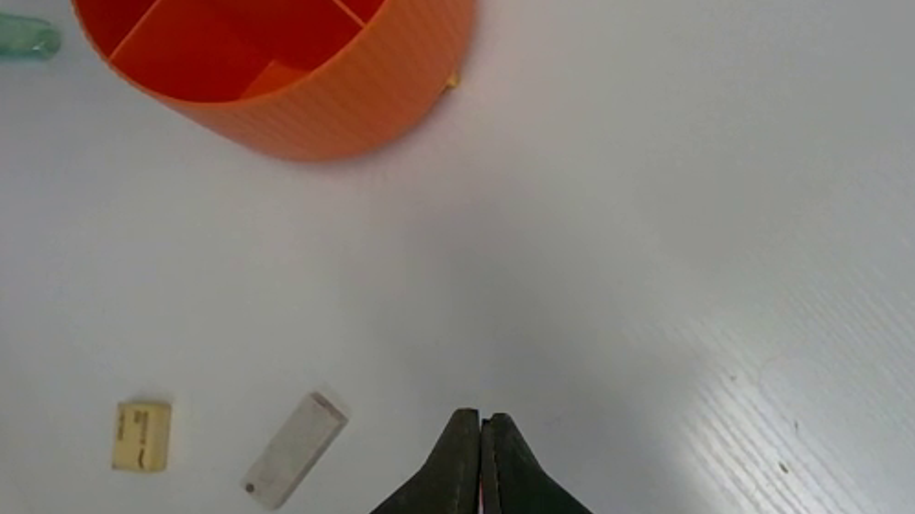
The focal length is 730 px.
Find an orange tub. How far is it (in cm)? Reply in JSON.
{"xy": [302, 39], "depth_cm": 28.7}
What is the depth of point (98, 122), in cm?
37.9
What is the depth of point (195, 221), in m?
0.360
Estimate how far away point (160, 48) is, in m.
0.275
